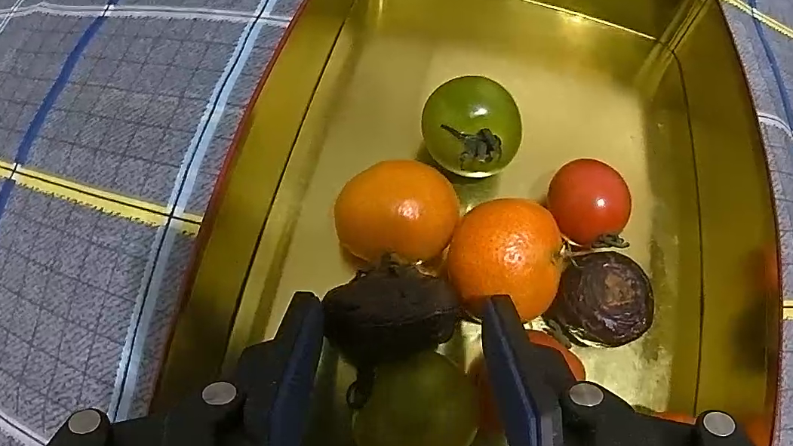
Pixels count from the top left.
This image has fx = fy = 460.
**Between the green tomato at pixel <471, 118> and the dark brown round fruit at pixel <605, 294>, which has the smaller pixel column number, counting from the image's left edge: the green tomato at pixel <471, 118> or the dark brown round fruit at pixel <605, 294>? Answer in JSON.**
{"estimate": "the green tomato"}

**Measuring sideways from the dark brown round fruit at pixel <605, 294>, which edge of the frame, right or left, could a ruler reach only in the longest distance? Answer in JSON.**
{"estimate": "left"}

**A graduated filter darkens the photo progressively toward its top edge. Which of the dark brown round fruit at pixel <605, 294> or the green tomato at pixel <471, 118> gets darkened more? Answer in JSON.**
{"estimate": "the green tomato"}

